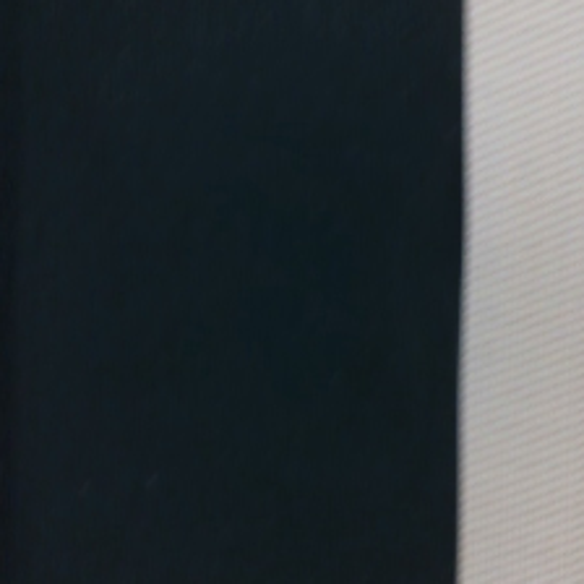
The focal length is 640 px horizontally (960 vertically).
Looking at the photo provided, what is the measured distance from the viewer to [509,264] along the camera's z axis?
0.690 ft

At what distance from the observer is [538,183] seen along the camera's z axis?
0.209 meters

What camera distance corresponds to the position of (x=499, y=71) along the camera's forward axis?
8.21 inches

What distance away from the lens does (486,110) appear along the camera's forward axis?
0.209 metres

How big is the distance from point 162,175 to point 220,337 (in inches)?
1.61

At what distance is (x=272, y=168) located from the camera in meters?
0.213

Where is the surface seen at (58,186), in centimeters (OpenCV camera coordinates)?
(-8.1, -2.4, 21.7)

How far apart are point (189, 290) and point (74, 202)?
0.142ft

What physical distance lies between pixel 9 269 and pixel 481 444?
0.163 metres

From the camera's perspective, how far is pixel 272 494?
0.217 m

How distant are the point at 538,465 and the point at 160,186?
0.139m

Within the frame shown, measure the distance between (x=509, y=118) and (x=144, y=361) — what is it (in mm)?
132

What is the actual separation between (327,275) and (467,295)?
0.047 metres

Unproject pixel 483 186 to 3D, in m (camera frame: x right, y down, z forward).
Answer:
(0.060, -0.023, 0.210)

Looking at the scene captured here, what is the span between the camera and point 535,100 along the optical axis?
8.19 inches

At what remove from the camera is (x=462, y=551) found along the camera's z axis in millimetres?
214

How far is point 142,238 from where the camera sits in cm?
21.6

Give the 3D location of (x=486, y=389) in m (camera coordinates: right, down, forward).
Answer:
(0.061, 0.021, 0.212)
